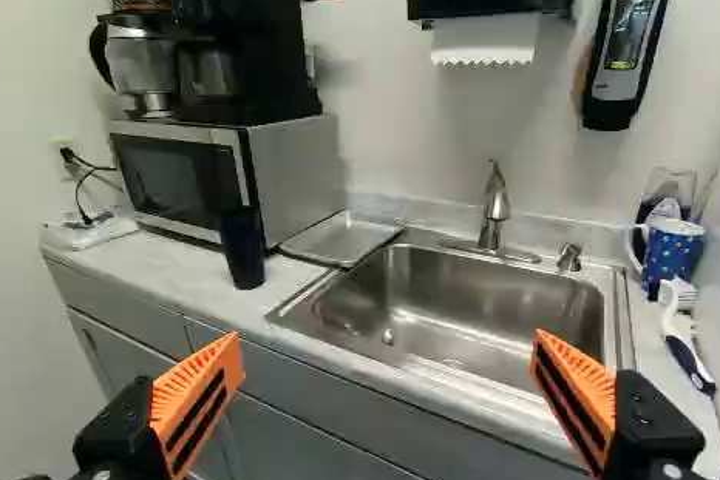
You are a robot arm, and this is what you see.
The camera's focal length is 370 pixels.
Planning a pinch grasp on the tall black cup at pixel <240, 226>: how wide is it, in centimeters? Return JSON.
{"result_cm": 8.5}
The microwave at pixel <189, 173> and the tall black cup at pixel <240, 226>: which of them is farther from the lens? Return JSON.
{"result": "microwave"}
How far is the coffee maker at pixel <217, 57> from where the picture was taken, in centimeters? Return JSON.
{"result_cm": 89.1}
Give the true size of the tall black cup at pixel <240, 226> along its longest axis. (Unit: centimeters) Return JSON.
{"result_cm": 17.6}
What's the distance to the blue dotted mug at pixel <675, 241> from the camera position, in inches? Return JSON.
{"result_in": 27.6}
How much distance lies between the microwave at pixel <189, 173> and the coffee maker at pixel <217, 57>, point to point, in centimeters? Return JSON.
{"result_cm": 28.9}
